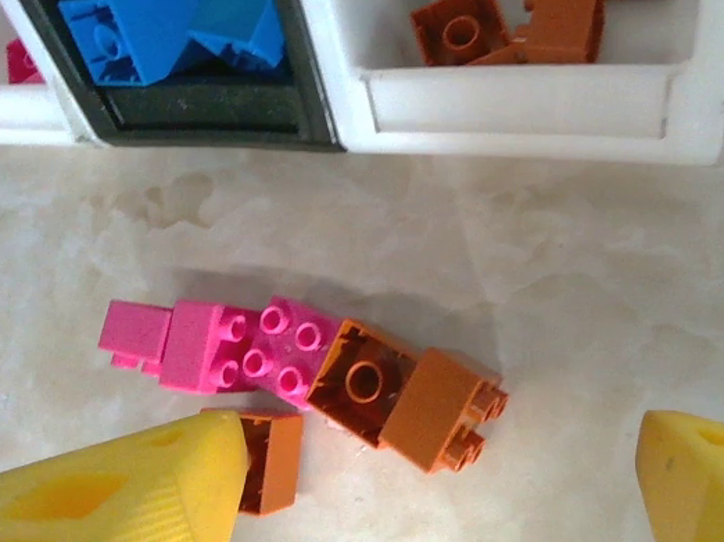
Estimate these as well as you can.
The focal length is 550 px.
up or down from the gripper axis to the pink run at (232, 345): Down
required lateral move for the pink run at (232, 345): Left
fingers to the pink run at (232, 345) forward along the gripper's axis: 3.6 inches
